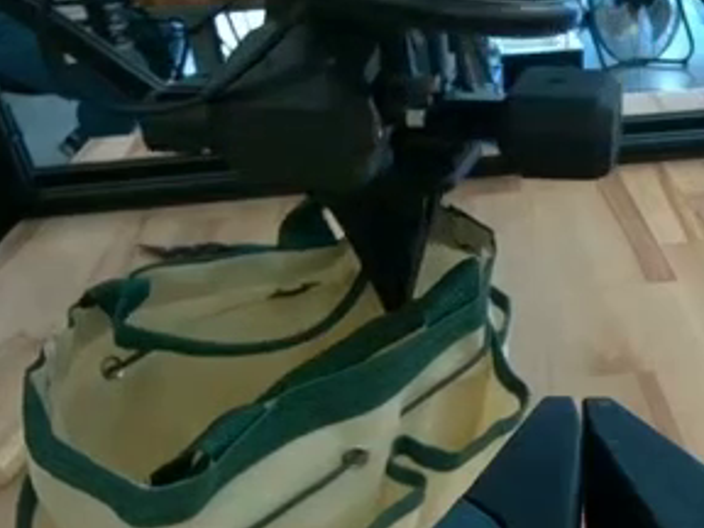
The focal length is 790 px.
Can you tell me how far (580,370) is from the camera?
47.1 centimetres

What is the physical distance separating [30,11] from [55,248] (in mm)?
186

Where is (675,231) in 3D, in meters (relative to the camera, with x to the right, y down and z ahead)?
(0.254, -0.027, 0.594)

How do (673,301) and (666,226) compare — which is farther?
(666,226)

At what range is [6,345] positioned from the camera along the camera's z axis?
598mm

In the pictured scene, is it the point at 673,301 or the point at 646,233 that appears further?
the point at 646,233

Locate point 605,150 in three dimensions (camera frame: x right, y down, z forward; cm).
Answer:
(8.7, -3.9, 26.5)

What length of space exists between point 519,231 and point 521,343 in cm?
15.0

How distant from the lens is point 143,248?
2.280 ft

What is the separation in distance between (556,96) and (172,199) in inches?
21.12

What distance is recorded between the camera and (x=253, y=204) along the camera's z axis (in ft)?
2.440

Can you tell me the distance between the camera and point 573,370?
0.472 m

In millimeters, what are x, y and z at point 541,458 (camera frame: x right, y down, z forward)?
(20, 21, 82)

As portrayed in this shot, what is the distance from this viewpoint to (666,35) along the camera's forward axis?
3.234 meters

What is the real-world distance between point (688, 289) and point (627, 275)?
46 millimetres

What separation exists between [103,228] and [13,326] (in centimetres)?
14.2

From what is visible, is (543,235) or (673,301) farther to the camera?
(543,235)

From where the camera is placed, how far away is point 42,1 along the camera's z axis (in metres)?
0.606

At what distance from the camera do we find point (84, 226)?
0.747 meters

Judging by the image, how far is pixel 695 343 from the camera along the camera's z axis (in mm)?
474

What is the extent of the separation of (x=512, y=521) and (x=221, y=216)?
677mm
